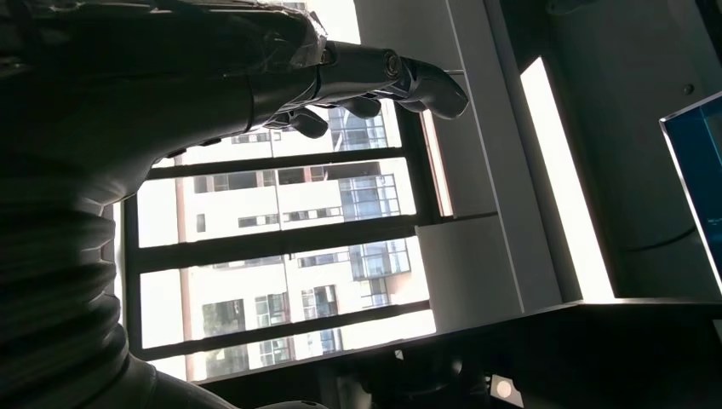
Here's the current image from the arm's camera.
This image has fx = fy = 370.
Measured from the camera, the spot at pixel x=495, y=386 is 383 millimetres away.
